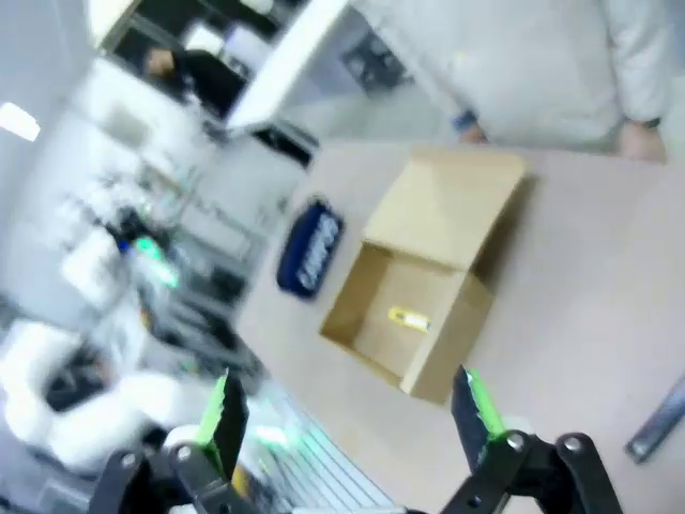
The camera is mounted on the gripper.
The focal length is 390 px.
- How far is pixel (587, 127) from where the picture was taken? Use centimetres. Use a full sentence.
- The estimated depth of pixel (587, 127) from the camera is 50 cm.
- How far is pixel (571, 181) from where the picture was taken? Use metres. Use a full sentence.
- The range from the camera to pixel (571, 181) is 0.51 m.
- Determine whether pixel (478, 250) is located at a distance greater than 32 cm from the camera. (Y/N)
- Y
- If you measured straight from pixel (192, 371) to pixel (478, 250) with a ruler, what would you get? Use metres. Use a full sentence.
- A string stretched from pixel (192, 371) to pixel (478, 250) would measure 2.40 m.
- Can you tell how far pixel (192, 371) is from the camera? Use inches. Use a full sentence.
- Pixel (192, 371) has a depth from the camera of 97 in.
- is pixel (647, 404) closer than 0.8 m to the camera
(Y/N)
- Y
